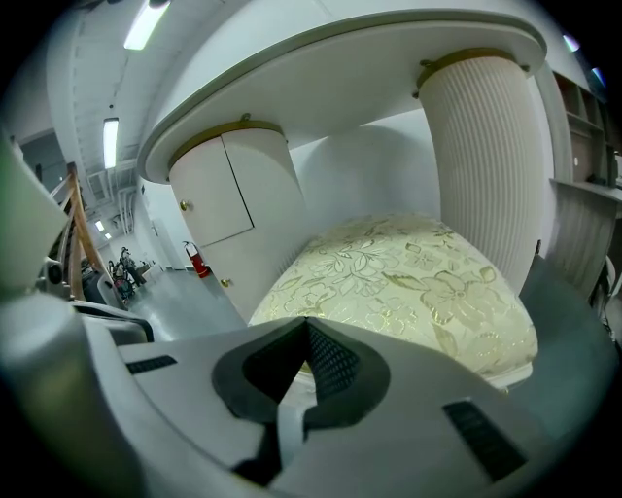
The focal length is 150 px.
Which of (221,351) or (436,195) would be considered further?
(436,195)

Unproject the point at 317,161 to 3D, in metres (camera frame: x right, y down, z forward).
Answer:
(0.040, -0.452, 0.720)

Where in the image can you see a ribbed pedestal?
[481,157]

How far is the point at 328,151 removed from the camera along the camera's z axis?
0.675 meters

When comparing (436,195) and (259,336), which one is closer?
(259,336)

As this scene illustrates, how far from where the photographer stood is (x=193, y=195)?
0.890ft

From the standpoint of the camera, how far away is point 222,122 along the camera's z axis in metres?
0.238

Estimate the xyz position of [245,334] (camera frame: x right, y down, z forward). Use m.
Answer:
(-0.038, 0.052, 0.076)

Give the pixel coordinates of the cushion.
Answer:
[398, 283]

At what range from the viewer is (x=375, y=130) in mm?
564

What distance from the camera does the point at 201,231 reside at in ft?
0.992

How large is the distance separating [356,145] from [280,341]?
822 millimetres

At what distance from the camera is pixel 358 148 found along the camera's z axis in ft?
2.082

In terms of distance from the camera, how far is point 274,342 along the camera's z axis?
0.075 m

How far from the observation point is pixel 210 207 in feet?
0.956

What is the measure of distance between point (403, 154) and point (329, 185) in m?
0.425

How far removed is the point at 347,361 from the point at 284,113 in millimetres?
479

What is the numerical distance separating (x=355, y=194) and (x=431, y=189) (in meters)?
0.421

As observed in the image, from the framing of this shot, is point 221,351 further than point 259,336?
No
